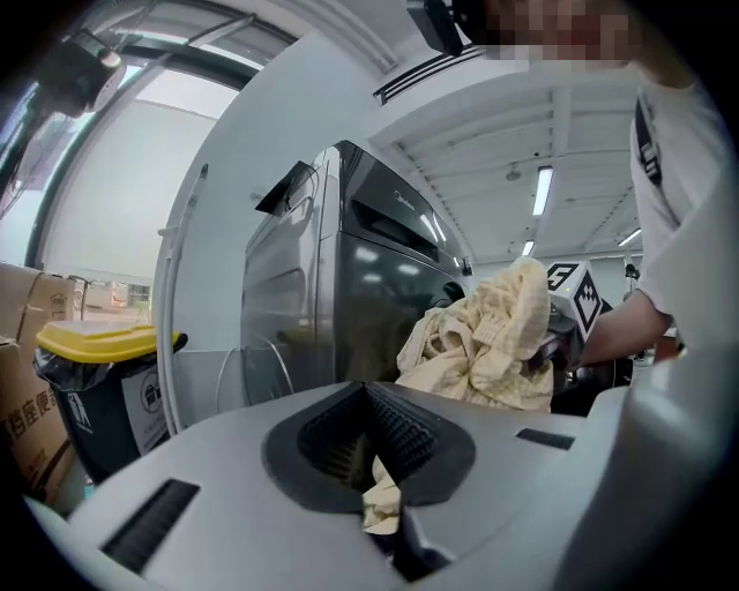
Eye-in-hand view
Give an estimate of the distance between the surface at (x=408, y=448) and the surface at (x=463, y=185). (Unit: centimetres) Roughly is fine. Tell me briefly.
The Euclidean distance from the surface at (x=408, y=448) to the surface at (x=463, y=185) measures 270cm.

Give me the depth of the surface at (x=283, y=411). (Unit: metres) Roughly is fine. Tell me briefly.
Along the camera's viewing axis, the surface at (x=283, y=411) is 0.07m out.

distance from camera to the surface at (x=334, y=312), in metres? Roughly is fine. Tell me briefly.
In camera coordinates, the surface at (x=334, y=312) has a depth of 0.14m.

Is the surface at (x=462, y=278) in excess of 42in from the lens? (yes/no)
no

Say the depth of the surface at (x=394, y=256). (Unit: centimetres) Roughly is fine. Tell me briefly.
Relative to the camera, the surface at (x=394, y=256) sits at a depth of 20cm.

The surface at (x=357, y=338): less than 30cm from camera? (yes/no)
yes

